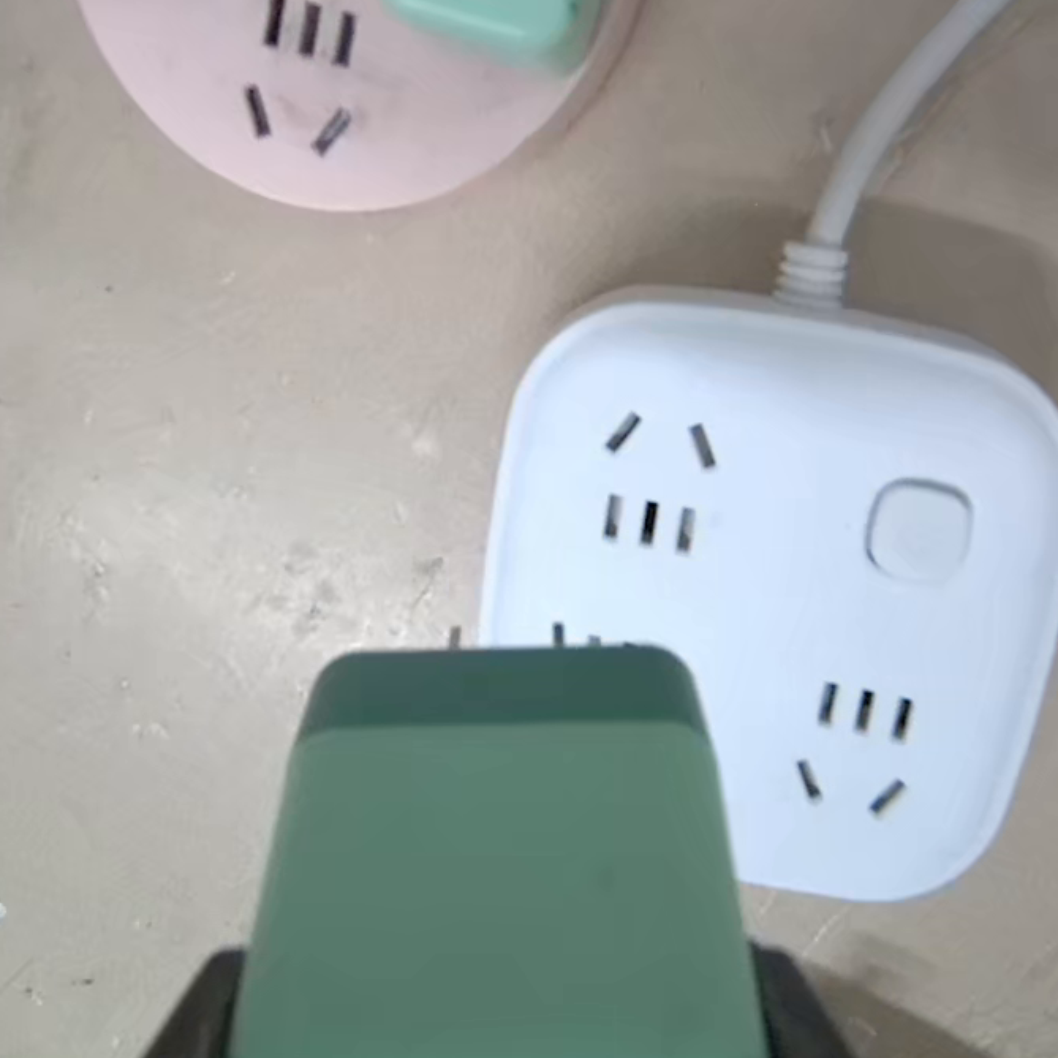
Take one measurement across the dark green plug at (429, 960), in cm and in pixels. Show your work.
True size ≈ 3.9 cm
Endpoints: (247, 960), (751, 960)
Size in the image = 751 − 247 = 504 px
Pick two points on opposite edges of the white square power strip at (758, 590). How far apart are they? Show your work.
True size ≈ 9.6 cm
Endpoints: (489, 545), (1056, 641)
Size in the image = √((1056 − 489)² + (641 − 545)²) = 575 px
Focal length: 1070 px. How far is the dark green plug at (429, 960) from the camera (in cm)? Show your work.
Distance = focal length × true size / size in the image = 1070 × 3.9 / 504 = 8.3 cm
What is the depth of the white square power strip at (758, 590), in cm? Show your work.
Distance = focal length × true size / size in the image = 1070 × 9.6 / 575 = 17.9 cm
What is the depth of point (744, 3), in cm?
19.3
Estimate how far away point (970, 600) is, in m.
0.179
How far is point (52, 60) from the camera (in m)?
0.219
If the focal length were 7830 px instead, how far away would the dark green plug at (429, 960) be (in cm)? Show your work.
Distance = focal length × true size / size in the image = 7830 × 3.9 / 504 = 60.6 cm
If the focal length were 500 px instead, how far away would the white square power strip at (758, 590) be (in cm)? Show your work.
Distance = focal length × true size / size in the image = 500 × 9.6 / 575 = 8.3 cm
